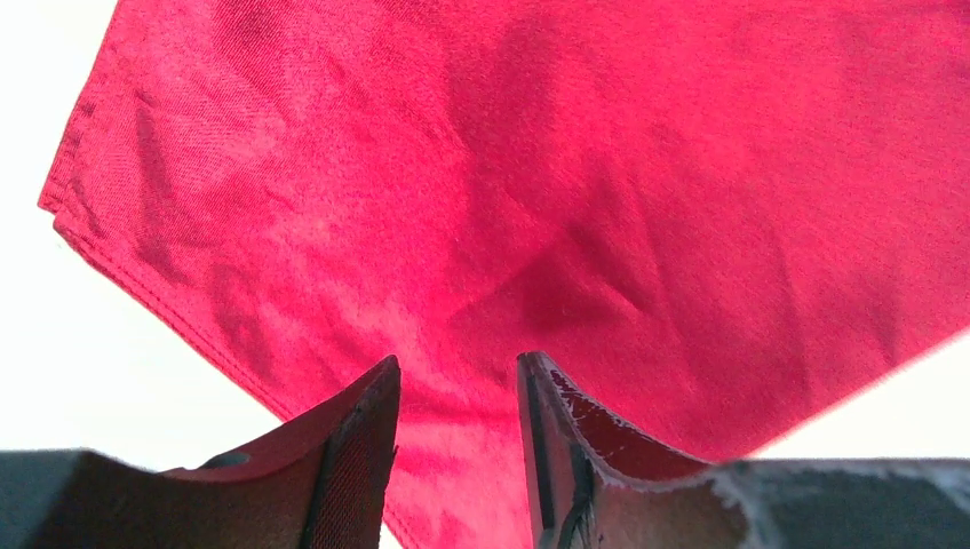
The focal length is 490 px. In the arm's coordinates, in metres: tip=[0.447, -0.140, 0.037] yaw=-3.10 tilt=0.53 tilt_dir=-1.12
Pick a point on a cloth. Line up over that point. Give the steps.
Cloth: pixel (637, 188)
Where the gripper would land: (480, 336)
Error right in the picture: about 0.045 m
Error up in the picture: about 0.051 m
Picture right, in the arm's axes = (cos(yaw), sin(yaw)) = (cos(-3.10), sin(-3.10)) = (-0.999, -0.042)
Picture up, in the arm's axes = (-sin(yaw), cos(yaw)) = (0.042, -0.999)
Move = error right * picture right + error up * picture up = 0.045 * (-0.999, -0.042) + 0.051 * (0.042, -0.999) = (-0.043, -0.053) m
New position = tip + move = (0.447, -0.140) + (-0.043, -0.053) = (0.404, -0.193) m
Distance to move = sqrt((-0.043)^2 + (-0.053)^2) = 0.068 m
Lined up already (within 0.02 m)? 0.068 >= 0.02, so no
